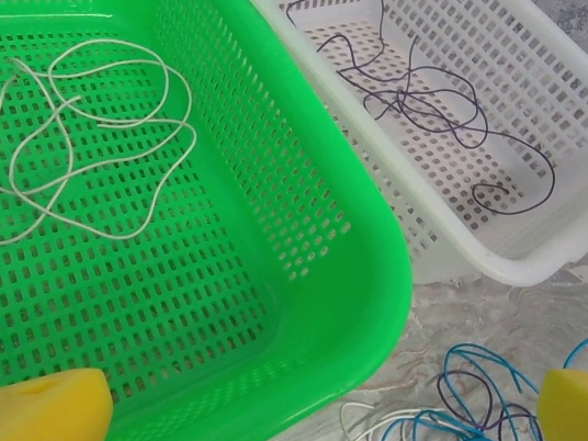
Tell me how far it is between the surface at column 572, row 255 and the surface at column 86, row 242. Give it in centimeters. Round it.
28 cm
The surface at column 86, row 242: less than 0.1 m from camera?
no
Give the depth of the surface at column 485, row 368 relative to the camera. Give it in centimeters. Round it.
29 cm
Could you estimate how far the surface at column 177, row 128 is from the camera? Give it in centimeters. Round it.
31 cm
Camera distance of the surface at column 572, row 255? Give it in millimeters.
225 mm
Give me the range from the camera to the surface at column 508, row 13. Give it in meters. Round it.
0.38 m
